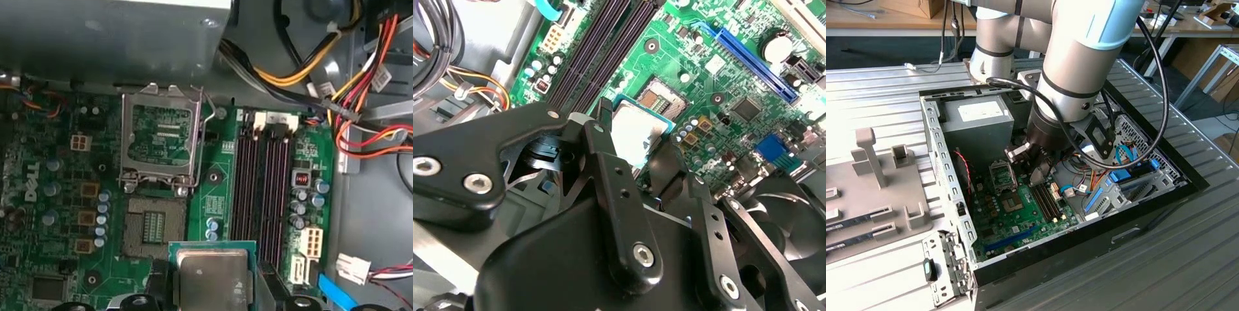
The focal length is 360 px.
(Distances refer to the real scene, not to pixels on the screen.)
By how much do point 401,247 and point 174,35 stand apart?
23.7cm

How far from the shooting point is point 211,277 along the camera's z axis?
157 millimetres

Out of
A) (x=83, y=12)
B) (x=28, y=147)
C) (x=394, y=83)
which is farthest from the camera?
(x=394, y=83)

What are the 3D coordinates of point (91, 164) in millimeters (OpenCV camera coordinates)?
(-78, 6, 240)

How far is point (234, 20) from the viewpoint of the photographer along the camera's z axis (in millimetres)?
254

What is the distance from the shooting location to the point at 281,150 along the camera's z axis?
24.4 cm

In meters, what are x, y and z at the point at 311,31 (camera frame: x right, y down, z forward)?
(0.076, -0.090, 0.261)

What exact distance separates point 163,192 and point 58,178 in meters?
0.07

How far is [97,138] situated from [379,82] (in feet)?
0.60

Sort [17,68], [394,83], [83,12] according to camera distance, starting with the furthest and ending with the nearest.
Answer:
1. [394,83]
2. [17,68]
3. [83,12]

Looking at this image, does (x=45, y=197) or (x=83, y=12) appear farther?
(x=45, y=197)

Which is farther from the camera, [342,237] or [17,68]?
[342,237]

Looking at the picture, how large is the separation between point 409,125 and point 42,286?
25.9 centimetres

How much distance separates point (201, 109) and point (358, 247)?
0.15 meters

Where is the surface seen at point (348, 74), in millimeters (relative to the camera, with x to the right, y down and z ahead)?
(101, -58, 260)

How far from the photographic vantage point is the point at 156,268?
14.3cm

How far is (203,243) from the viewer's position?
16.2 centimetres

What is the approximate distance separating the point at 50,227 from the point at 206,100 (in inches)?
5.24

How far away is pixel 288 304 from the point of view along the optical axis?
0.11m

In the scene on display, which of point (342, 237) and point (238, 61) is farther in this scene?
point (342, 237)

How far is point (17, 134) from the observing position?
0.24 metres

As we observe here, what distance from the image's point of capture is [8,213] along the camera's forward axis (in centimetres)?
22.9

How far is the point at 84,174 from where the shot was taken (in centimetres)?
24.0
